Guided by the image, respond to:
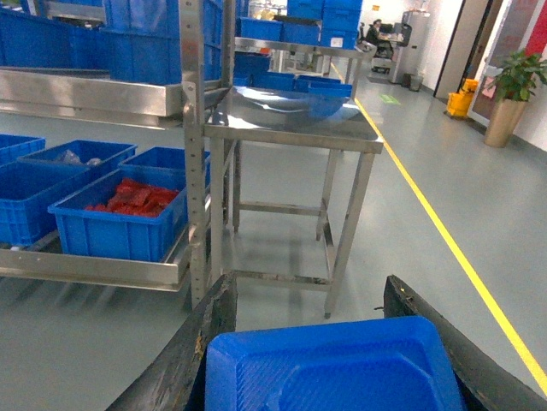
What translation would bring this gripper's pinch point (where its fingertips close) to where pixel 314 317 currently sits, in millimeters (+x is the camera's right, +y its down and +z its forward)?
(130, 414, 1363)

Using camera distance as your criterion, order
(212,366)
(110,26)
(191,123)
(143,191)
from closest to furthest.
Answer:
(212,366) → (191,123) → (110,26) → (143,191)

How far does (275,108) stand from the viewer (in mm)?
1285

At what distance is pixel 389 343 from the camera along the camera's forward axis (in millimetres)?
67

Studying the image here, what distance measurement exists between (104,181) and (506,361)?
1.722 metres

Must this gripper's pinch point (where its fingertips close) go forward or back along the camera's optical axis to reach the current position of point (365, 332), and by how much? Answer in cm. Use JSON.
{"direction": "back", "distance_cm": 3.6}

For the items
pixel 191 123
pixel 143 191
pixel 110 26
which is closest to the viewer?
pixel 191 123

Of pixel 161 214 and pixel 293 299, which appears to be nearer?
pixel 161 214

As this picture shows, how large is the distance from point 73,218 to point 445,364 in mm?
1194

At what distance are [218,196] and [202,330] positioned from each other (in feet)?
3.634

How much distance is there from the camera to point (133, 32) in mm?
1211

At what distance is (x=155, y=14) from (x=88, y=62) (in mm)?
389

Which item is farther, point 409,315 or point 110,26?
point 110,26

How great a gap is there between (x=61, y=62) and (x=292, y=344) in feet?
4.929

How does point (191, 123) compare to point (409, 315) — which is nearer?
point (409, 315)

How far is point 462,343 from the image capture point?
0.225 ft

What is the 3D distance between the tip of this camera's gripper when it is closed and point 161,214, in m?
1.062

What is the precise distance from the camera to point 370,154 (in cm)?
106.9

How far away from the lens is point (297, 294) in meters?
1.569

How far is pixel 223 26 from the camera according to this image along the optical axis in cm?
143.0

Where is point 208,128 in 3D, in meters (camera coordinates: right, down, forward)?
(-0.215, -0.256, 1.030)

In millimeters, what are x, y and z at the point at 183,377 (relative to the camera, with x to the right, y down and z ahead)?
(-21, 35, 74)

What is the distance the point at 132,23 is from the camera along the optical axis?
1.210 m

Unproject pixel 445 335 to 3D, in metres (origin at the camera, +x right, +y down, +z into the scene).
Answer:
(0.034, 0.025, 0.070)

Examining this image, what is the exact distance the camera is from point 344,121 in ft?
3.977

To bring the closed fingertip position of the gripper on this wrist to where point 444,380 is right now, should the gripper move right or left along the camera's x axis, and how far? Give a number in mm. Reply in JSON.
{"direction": "right", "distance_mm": 23}

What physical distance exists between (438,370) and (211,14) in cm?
156.4
